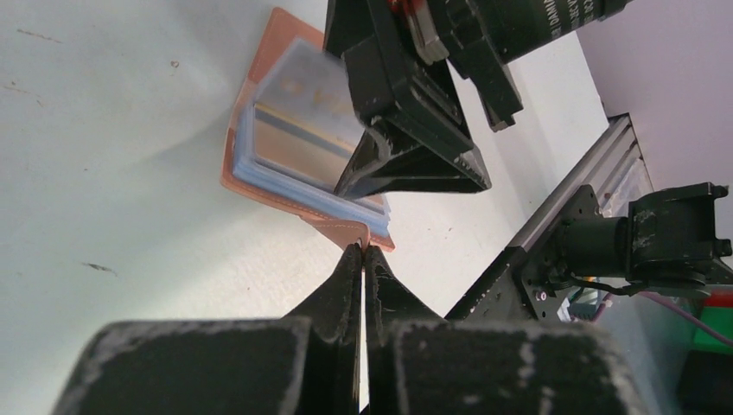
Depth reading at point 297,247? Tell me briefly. Point 297,247 appears at a camera distance of 23.9 cm.
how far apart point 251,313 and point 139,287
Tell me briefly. The distance of point 251,313 from point 139,287 is about 6.1 cm.
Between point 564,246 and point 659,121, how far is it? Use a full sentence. In the real scene, point 659,121 and point 564,246 are separated by 34.4 cm, point to point.
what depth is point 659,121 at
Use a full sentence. From the look of it, point 659,121 is 56.7 cm from the camera.
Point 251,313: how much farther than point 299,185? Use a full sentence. Along the depth axis, point 251,313 lies beyond point 299,185 by 3.8 cm.
